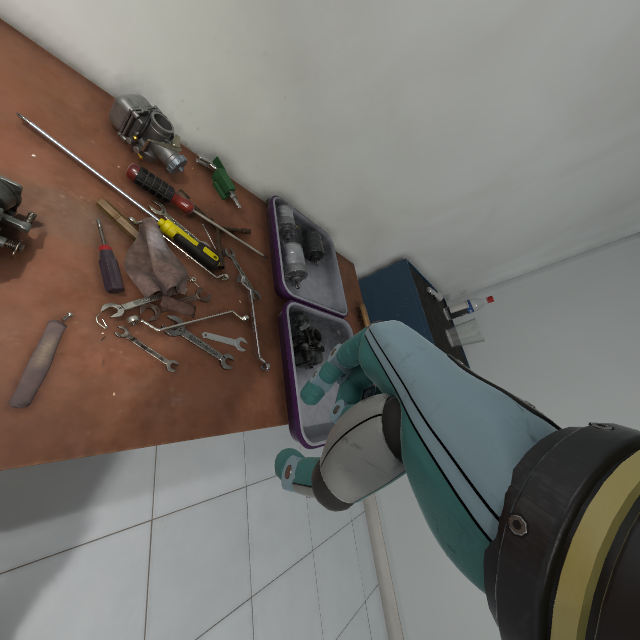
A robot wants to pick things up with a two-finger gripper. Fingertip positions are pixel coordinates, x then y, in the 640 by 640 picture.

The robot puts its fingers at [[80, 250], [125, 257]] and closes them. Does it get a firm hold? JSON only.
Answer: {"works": true}

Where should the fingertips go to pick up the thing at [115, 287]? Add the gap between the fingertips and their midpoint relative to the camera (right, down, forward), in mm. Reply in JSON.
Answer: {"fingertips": [[85, 253], [118, 255]], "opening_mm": 39, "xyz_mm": [-314, -95, 378]}

